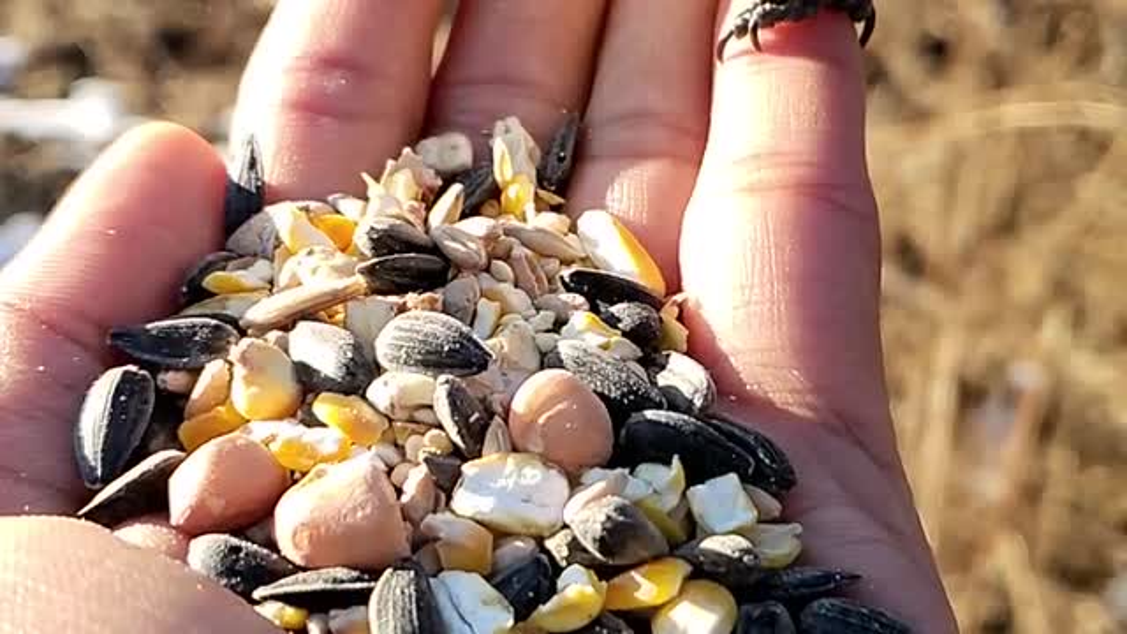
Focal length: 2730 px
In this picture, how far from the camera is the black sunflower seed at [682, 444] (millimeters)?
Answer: 218
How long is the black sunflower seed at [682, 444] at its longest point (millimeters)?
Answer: 11
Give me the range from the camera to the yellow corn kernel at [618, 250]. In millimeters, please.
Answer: 239
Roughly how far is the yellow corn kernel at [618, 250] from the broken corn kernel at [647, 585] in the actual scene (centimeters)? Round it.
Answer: 4
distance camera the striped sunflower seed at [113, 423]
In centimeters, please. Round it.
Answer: 22
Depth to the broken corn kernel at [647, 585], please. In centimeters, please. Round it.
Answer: 21
